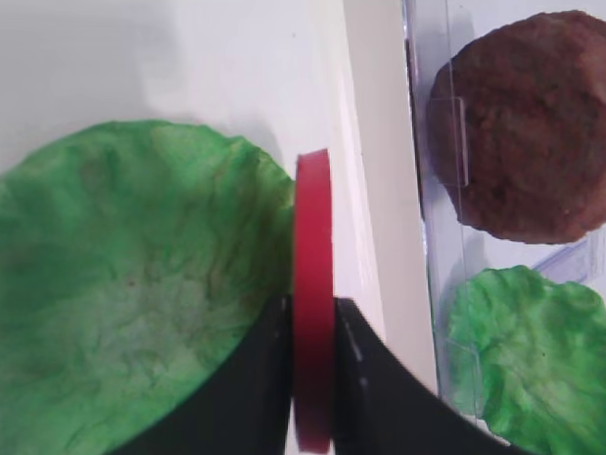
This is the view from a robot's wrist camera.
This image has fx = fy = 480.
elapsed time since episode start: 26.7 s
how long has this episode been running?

26.7 s

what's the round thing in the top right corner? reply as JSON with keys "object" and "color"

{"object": "round patty-like piece", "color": "brown"}

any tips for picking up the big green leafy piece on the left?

pinch an edge gently, don't crush it

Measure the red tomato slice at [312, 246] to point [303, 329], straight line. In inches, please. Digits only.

0.7

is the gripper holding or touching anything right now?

Yes, it's holding a thin red piece, seen edge-on, that looks like a tomato slice.

